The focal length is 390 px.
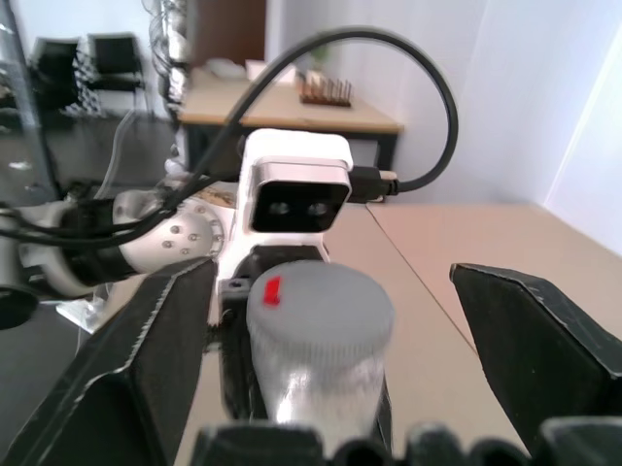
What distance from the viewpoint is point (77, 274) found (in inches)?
9.83

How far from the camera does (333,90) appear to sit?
1.38 meters

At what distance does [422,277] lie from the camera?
0.55 metres

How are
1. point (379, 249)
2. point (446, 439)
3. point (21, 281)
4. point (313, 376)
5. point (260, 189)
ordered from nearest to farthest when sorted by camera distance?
point (446, 439), point (313, 376), point (260, 189), point (21, 281), point (379, 249)

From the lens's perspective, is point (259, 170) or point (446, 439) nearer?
point (446, 439)

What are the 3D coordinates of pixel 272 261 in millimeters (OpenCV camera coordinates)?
(-16, 14, 181)

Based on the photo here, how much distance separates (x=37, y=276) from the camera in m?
0.24

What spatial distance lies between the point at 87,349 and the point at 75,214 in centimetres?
22.6

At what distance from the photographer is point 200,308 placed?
0.09 meters

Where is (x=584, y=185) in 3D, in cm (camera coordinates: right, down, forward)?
(52.1, -8.7, 70.9)

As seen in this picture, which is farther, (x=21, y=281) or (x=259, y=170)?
(x=21, y=281)

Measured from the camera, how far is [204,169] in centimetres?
17.2

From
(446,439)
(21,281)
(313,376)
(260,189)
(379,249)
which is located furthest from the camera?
(379,249)

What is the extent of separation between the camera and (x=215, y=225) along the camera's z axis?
0.26 meters

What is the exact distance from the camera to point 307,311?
11.3 cm

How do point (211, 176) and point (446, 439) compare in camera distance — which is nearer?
point (446, 439)

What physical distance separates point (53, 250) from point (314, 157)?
0.18 meters

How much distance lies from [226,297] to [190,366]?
0.298 ft

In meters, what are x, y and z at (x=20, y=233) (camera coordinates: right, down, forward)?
(-0.170, 0.001, 0.226)

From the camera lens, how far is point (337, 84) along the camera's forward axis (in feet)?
4.51

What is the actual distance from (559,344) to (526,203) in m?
0.89

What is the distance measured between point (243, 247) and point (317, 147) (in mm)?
63

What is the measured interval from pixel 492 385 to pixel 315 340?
4.3 cm
